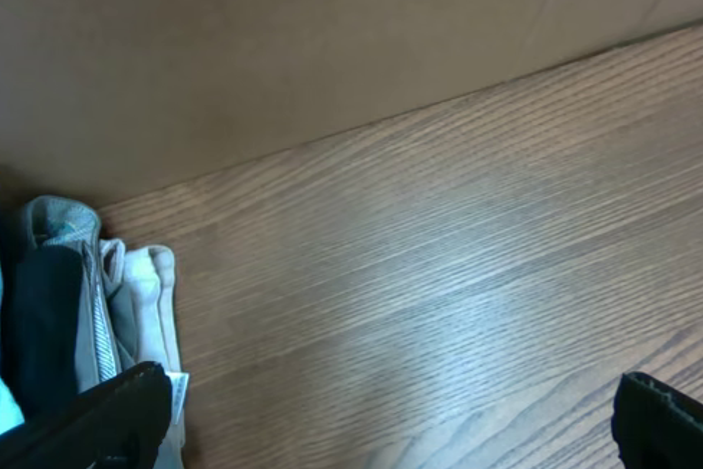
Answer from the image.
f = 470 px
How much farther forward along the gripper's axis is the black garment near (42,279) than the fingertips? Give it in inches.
6.0
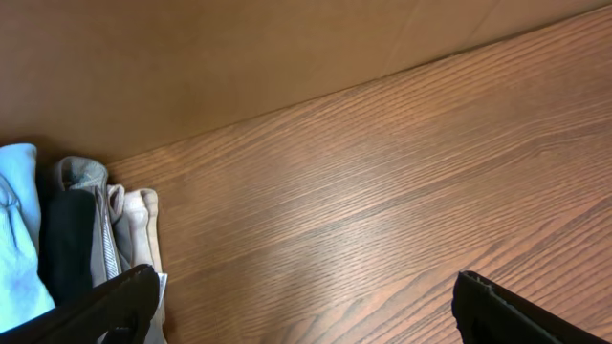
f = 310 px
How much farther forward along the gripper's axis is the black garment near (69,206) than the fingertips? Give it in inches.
6.0
